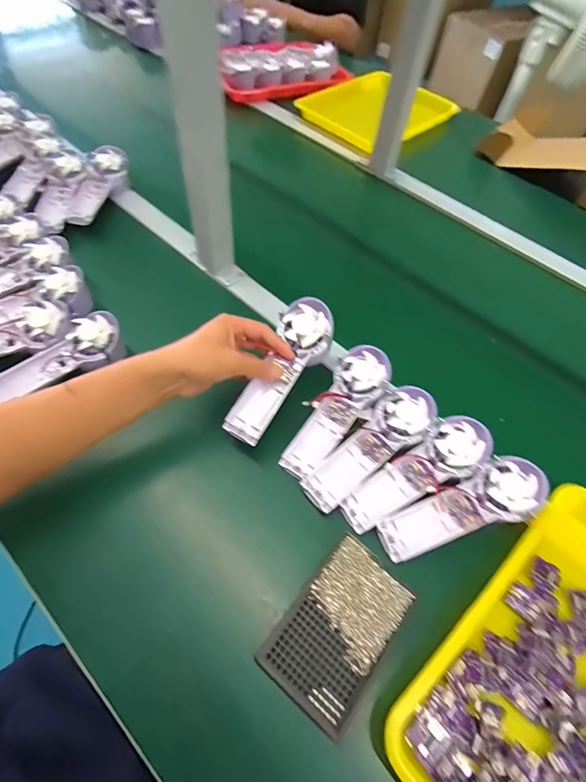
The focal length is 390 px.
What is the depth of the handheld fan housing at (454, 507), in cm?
41.2
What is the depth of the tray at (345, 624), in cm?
35.8
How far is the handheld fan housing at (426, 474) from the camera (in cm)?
43.0
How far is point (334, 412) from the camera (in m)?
0.445
